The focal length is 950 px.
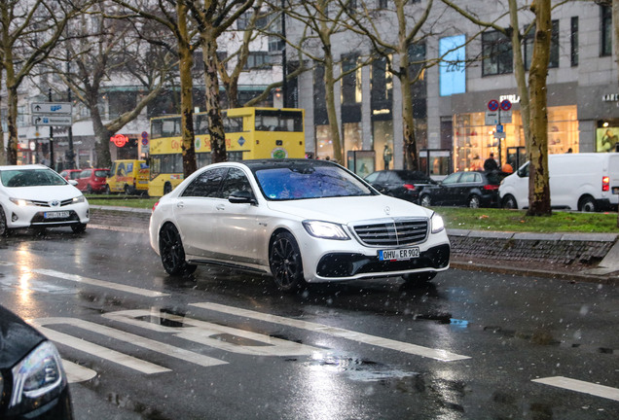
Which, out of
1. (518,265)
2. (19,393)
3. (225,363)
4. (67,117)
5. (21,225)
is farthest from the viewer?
(67,117)

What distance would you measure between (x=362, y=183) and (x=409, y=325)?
380cm

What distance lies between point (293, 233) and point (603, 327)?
3628 mm

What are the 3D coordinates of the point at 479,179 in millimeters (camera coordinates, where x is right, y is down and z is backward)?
(5358, -967, -30109)

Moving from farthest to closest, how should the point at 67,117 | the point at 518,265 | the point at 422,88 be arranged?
1. the point at 422,88
2. the point at 67,117
3. the point at 518,265

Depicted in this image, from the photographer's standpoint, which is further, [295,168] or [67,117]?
[67,117]

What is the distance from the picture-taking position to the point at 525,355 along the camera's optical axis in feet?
23.0

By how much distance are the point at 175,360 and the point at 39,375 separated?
3.33 metres

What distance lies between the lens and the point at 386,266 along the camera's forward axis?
10.4 m

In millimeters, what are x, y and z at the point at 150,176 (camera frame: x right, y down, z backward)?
(-7482, -1579, -44875)

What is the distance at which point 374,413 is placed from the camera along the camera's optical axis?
5.34m

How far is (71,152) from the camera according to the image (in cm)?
5775

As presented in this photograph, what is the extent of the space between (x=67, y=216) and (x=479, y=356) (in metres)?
15.6

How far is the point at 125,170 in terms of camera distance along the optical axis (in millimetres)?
51125

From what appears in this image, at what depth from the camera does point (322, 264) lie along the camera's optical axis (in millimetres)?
10227

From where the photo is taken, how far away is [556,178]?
2577cm

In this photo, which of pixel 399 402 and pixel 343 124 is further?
pixel 343 124

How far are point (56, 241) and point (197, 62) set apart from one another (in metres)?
53.2

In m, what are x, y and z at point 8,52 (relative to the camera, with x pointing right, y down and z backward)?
(-12.68, -6.62, -40.19)

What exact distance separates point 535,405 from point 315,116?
5413cm

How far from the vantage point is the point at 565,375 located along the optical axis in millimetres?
6285

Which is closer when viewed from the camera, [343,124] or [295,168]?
[295,168]

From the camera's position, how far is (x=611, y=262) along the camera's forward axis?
12.1 meters
